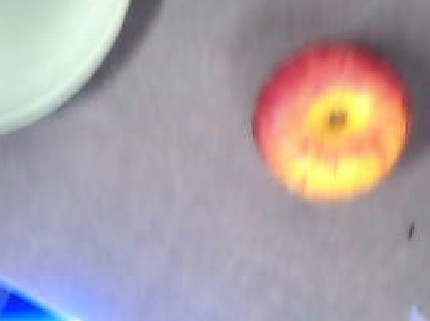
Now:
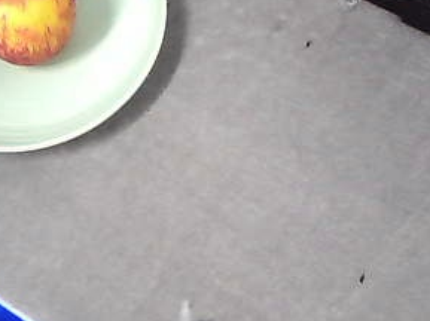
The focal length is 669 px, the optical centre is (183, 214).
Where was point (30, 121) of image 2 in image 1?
[9, 83]
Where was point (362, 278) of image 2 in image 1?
[411, 232]
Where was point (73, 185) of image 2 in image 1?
[66, 152]
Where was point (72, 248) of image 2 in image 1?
[74, 227]
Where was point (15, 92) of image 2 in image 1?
out of view
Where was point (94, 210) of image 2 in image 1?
[92, 180]
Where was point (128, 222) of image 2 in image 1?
[131, 190]
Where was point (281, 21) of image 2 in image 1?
out of view
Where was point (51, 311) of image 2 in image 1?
[61, 298]
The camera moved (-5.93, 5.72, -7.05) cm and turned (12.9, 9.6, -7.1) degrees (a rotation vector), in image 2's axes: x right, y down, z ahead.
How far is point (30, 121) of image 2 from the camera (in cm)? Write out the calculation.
Same point in image 1: (9, 83)
Lens distortion: small
Without the rotation = (9, 83) rotated by (-12.9, -9.6, 7.1) degrees = (-103, 204)
Shift in x = -103 - 30 = -133 px
Pixels from centre = -103 - 183 = -286 px
Depth = (focal length * move right - pixels from centre * move ahead) / shift = (669 * (-5.93) - (-286) * (-7.05)) / (-133) = (-3967.17 - 2016.3) / (-133) = -5983.47 / (-133) = 45.0 cm
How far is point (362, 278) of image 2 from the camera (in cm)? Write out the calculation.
Same point in image 1: (411, 232)
Lens distortion: small
Without the rotation = (411, 232) rotated by (-12.9, -9.6, 7.1) degrees = (284, 404)
Shift in y = 404 - 278 = 126 px
Pixels from centre = 404 - 214 = 190 px
Depth = (focal length * move down - pixels from centre * move ahead) / shift = (669 * 5.72 - 190 * (-7.05)) / 126 = (3826.68 - (-1339.5)) / 126 = 5166.18 / 126 = 41.0 cm
